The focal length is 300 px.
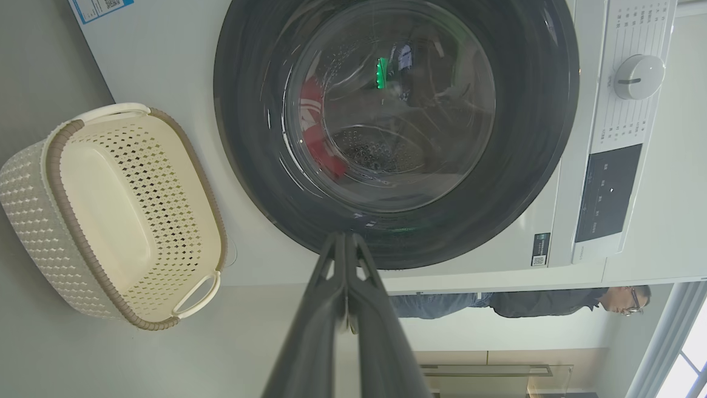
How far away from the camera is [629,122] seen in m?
0.354

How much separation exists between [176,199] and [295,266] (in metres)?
0.209

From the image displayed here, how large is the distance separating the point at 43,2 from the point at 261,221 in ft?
1.288

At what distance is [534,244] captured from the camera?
46.5 centimetres

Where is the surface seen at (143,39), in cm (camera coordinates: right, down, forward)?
(-25.8, -19.8, 35.4)

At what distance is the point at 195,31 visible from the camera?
350 mm

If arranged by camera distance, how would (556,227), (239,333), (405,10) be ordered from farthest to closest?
(239,333) → (556,227) → (405,10)

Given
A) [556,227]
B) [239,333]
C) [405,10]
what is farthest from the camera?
[239,333]

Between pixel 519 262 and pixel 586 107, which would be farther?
pixel 519 262

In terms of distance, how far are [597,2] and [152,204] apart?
1.979 feet

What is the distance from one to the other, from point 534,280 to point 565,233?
131 mm

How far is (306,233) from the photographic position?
1.441ft

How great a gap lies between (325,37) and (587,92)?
12.21 inches

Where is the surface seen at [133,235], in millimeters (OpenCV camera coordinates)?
(-342, 56, 442)

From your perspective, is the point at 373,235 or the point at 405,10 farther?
the point at 373,235

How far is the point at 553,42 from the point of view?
0.304 m

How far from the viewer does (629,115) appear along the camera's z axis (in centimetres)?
35.0

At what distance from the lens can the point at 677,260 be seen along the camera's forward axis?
19.30 inches

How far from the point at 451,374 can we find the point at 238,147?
3248 millimetres

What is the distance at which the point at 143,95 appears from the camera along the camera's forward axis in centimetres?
38.0

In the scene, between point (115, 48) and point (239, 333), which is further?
point (239, 333)

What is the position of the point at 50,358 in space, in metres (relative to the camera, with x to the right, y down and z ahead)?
(-0.384, 0.202, 0.336)

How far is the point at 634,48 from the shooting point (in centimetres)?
31.5
